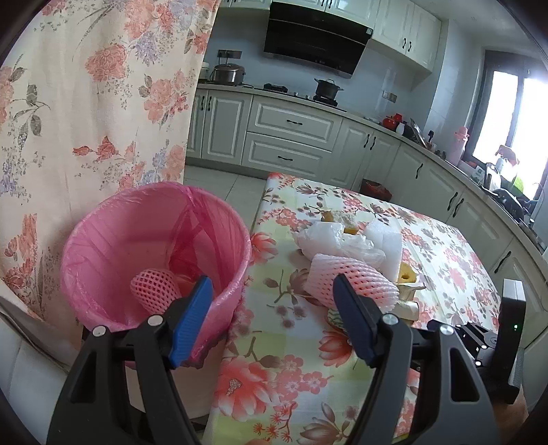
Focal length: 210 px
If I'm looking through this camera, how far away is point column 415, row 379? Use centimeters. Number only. 18.4
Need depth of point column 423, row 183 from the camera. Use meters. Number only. 1.189
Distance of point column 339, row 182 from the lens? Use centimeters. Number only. 180.0
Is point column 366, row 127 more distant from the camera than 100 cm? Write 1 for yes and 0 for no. 1
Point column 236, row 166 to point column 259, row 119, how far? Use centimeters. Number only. 47.4
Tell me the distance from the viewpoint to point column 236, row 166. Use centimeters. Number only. 180.1
